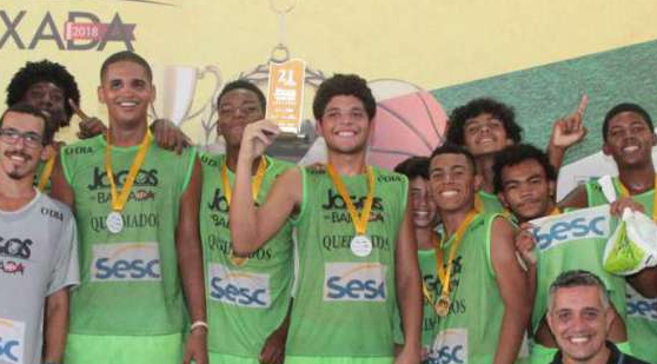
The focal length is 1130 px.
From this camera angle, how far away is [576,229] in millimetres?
4424

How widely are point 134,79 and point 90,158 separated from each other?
0.37 meters

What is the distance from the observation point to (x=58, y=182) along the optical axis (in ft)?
14.9

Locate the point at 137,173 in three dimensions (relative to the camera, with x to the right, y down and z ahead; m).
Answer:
(-0.76, -0.03, 4.50)

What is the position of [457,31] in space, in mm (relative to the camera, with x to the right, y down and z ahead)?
(664, -777, 5918)

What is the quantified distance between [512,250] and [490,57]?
1792 millimetres

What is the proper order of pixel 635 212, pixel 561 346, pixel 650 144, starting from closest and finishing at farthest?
pixel 561 346
pixel 635 212
pixel 650 144

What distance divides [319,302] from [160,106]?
6.16 ft

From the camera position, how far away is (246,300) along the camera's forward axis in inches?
182

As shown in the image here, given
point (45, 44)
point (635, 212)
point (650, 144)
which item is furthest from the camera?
point (45, 44)

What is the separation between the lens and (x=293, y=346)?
4.40m

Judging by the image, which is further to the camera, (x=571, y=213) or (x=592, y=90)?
(x=592, y=90)

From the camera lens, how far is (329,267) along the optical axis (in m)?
4.42

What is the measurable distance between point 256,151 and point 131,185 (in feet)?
1.83

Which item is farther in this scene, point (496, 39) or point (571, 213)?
point (496, 39)

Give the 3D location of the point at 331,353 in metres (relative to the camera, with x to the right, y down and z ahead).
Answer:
(0.01, 0.67, 4.36)

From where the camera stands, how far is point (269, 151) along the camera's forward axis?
5.94 metres

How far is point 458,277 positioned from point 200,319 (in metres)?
1.03

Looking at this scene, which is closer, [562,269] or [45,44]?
[562,269]

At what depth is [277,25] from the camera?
5874 mm

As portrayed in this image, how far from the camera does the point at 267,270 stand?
15.3 ft

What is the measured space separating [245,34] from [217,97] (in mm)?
354

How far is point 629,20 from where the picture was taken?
593 cm
